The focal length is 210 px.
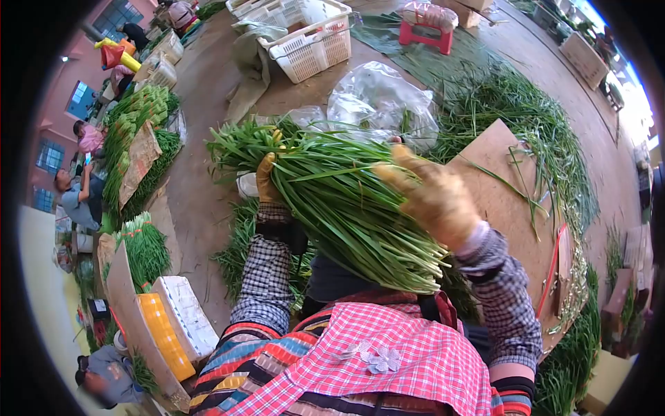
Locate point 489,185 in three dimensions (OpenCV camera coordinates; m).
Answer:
(0.382, -0.080, 0.456)

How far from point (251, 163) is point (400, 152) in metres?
0.264

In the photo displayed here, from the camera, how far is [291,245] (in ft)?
1.323

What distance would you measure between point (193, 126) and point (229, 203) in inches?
34.59

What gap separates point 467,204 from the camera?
246mm

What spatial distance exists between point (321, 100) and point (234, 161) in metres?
0.812

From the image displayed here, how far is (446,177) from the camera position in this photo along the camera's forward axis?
25.7 centimetres

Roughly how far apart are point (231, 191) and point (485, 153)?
1145 millimetres

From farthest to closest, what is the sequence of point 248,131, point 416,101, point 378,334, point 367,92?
point 367,92 > point 416,101 > point 248,131 > point 378,334

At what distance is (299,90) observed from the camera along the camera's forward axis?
1.044 m

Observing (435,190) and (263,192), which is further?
(263,192)

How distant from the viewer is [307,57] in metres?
0.888

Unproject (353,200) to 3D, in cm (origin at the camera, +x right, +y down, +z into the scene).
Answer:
(1.5, -2.5, 33.5)

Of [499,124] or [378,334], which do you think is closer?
[378,334]

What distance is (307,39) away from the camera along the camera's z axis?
0.754 m

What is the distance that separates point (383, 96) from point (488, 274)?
986mm

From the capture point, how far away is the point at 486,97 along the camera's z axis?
898 mm

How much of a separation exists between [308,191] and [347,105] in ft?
2.167

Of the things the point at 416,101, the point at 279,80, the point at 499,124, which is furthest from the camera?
the point at 279,80

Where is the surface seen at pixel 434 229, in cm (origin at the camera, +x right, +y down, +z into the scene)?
(11.9, 1.7, 26.0)

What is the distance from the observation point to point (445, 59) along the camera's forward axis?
0.963m

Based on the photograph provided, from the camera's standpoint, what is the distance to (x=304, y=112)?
901mm

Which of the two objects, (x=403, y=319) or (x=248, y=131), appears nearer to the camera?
(x=403, y=319)
